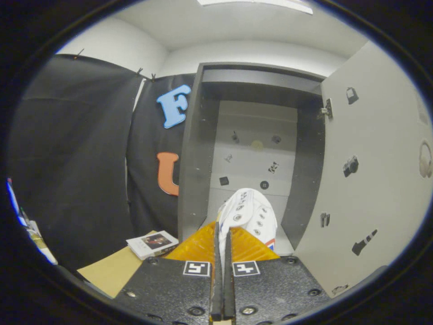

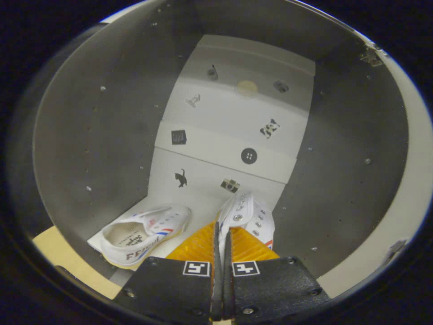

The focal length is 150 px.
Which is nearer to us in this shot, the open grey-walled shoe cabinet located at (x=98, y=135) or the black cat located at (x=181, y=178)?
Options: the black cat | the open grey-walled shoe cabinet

the open grey-walled shoe cabinet

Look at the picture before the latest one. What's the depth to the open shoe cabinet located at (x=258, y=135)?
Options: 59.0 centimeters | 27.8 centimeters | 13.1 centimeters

59.0 centimeters

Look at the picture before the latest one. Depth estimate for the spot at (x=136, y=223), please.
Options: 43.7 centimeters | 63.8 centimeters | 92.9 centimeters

92.9 centimeters

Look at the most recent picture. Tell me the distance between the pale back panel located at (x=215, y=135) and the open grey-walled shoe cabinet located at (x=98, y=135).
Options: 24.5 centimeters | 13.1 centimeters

24.5 centimeters

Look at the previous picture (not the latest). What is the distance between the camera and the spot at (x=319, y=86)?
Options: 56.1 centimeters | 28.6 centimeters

28.6 centimeters

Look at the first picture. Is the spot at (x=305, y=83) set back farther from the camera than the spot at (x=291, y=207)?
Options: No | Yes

No

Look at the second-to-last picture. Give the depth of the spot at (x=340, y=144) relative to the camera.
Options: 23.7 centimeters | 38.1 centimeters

23.7 centimeters

